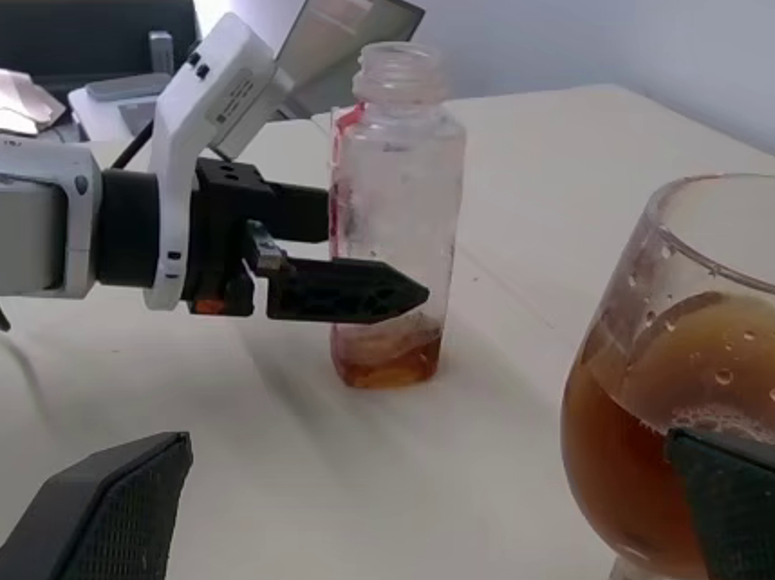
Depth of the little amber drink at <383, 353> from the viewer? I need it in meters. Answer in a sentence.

The little amber drink at <383, 353> has a depth from the camera of 0.353 m.

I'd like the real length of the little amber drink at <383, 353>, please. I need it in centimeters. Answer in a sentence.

The length of the little amber drink at <383, 353> is about 5.5 cm.

